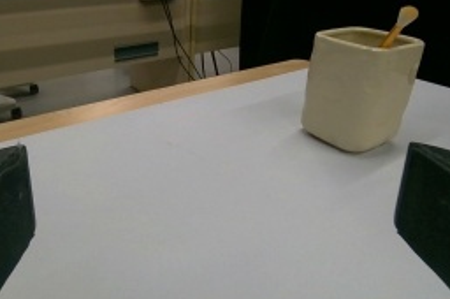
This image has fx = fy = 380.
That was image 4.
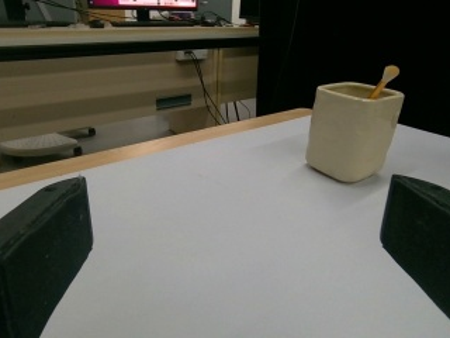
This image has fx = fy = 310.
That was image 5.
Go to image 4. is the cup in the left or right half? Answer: Right.
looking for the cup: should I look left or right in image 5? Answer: Right.
